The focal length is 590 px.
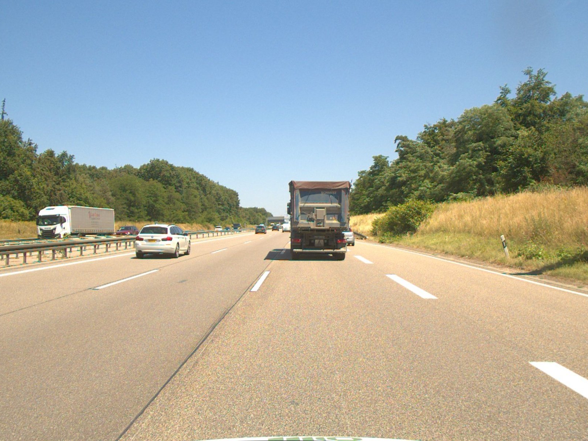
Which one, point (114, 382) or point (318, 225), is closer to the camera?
point (114, 382)

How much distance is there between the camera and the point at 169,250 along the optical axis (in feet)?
83.1

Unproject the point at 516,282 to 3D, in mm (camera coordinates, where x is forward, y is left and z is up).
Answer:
(16363, -6077, -1618)

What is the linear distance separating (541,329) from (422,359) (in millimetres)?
3041

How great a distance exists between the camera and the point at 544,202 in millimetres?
27813

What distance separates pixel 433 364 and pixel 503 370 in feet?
2.41

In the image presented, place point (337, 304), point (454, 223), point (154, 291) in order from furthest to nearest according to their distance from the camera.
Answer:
point (454, 223) > point (154, 291) > point (337, 304)

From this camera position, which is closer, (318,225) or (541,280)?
(541,280)

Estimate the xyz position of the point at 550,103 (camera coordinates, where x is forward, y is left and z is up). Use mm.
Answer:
(69888, -30023, 12997)

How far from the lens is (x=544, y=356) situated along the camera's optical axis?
7.09 metres

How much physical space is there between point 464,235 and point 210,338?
28.6 m

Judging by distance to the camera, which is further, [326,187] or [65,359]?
[326,187]

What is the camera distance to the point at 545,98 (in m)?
73.0

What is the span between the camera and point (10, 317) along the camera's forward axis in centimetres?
990

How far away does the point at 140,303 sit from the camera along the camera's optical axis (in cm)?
1170

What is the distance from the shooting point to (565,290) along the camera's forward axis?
14.3 meters

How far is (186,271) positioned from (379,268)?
6859mm

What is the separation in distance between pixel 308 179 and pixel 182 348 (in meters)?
20.6

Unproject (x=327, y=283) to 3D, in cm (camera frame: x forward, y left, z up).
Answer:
(1579, -90, -159)

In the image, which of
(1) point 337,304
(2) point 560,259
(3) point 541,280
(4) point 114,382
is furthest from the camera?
(2) point 560,259

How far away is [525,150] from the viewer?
48.1 m

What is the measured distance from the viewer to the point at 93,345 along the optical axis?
7595mm

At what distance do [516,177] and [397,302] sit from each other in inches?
1573
